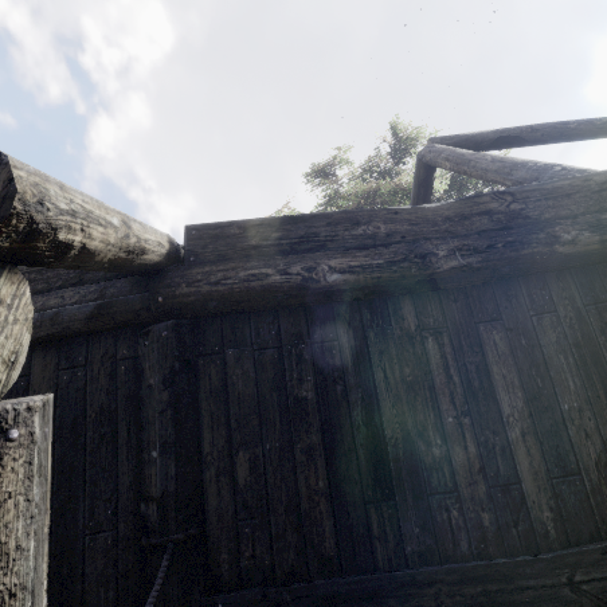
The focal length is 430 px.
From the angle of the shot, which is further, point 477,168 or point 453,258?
point 477,168

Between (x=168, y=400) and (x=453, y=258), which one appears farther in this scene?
(x=453, y=258)

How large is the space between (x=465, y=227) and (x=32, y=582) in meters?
3.74

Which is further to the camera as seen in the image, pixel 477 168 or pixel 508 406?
pixel 477 168

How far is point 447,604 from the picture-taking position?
318 centimetres

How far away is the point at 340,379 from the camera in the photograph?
141 inches

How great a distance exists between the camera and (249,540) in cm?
328

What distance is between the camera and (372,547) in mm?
3290

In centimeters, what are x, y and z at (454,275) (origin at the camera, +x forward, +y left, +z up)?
(372, -130, 25)

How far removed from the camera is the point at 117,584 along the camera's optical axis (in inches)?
126

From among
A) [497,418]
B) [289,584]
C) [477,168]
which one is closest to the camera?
[289,584]

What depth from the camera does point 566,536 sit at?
3332 mm

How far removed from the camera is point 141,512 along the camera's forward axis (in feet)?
10.9

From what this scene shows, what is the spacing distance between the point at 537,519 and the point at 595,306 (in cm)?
179

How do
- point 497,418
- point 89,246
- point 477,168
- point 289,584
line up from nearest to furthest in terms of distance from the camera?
1. point 89,246
2. point 289,584
3. point 497,418
4. point 477,168

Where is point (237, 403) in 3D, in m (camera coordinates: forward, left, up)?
(3.47, 0.53, -0.79)

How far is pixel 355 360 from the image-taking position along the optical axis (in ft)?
11.9

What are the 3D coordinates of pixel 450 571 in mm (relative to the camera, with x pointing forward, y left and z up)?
(3228, -1048, -1907)

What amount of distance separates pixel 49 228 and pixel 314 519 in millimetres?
2731

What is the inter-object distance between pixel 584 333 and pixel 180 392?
133 inches

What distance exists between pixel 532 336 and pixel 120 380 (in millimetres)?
3436

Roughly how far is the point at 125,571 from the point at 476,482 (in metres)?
2.69

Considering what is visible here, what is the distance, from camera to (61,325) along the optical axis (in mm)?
3483
